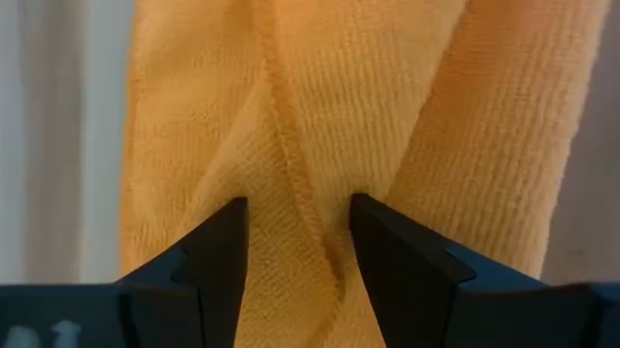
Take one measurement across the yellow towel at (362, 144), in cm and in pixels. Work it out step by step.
Real span ≈ 13.1 cm
Edges: (126, 144), (568, 144)
Apparent span = 568 - 126 = 442 px
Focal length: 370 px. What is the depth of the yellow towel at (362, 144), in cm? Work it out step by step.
Distance from the camera = focal length * real span / apparent span = 370 * 13.1 / 442 = 11.0 cm
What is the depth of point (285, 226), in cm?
11.1
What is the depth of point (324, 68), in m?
0.105
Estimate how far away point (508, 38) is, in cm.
9.5
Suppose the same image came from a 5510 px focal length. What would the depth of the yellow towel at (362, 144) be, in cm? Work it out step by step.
Distance from the camera = focal length * real span / apparent span = 5510 * 13.1 / 442 = 163.3 cm
